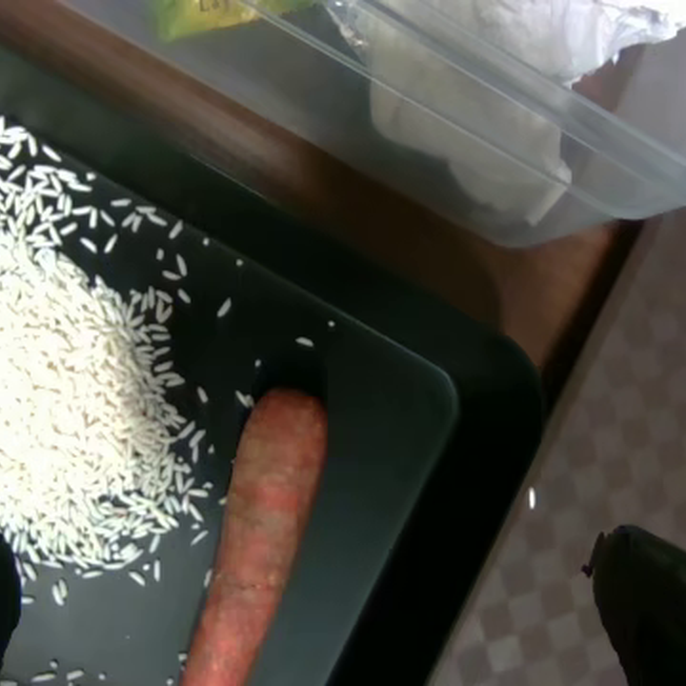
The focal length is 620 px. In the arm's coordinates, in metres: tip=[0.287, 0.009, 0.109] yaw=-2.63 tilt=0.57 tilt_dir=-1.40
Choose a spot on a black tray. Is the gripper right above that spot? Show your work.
Black tray: at (425, 382)
Spot straight below the gripper: (231, 478)
Gap right in the image ≈ 0.071 m
Gap up in the image ≈ 0.031 m
Image right, in the arm's axes = (cos(yaw), sin(yaw)) = (cos(-2.63), sin(-2.63)) = (-0.872, -0.490)
Image up, in the arm's axes = (-sin(yaw), cos(yaw)) = (0.490, -0.872)
Move = gap right · image right + gap up · image up = 0.071 · (-0.872, -0.490) + 0.031 · (0.490, -0.872) = (-0.047, -0.062) m
New position = tip + move = (0.287, 0.009) + (-0.047, -0.062) = (0.240, -0.053) m
Distance to move = √((-0.047)² + (-0.062)²) = 0.078 m
Lined up (within 0.02 m)? 0.078 ≥ 0.02, so no
